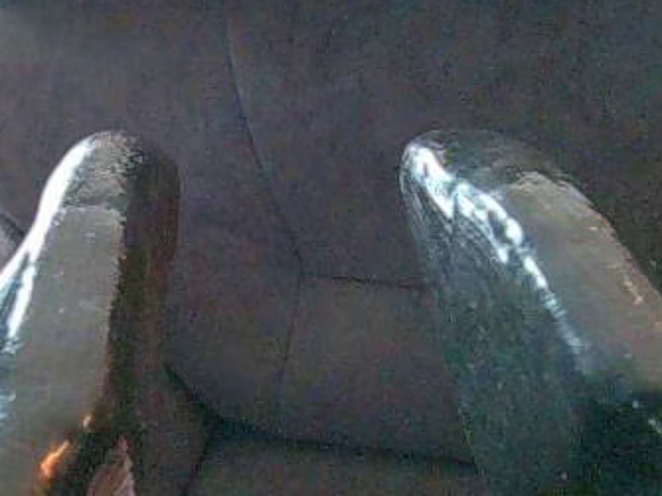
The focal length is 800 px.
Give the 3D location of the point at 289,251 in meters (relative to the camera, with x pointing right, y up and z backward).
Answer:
(-0.025, -0.002, -0.459)

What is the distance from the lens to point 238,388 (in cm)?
51.5

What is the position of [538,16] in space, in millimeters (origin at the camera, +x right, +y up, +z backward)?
(97, 109, -380)

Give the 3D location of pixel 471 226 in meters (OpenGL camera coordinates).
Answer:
(0.013, 0.002, -0.078)

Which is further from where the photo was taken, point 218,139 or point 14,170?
point 14,170

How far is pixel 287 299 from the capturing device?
474 millimetres

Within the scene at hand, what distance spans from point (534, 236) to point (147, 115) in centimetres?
41.3

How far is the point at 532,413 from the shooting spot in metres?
0.07

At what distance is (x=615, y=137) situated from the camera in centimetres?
38.5

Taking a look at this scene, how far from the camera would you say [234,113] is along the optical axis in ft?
1.45

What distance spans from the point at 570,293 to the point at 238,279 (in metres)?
0.42

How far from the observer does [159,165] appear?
8.4 centimetres

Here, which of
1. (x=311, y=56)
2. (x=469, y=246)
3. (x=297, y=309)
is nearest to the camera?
(x=469, y=246)

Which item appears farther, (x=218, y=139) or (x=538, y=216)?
(x=218, y=139)

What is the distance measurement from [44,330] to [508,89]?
358 millimetres

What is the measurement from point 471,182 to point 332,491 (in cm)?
46.8

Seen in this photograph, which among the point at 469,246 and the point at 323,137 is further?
the point at 323,137

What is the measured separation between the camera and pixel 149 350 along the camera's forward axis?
0.07 m

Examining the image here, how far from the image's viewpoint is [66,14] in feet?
1.52

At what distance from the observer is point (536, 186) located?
0.08 metres

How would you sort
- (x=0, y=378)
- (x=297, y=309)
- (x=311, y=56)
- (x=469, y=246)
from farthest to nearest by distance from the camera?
(x=297, y=309)
(x=311, y=56)
(x=469, y=246)
(x=0, y=378)

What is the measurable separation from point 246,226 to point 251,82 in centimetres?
8.4

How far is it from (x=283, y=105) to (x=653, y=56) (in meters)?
0.18
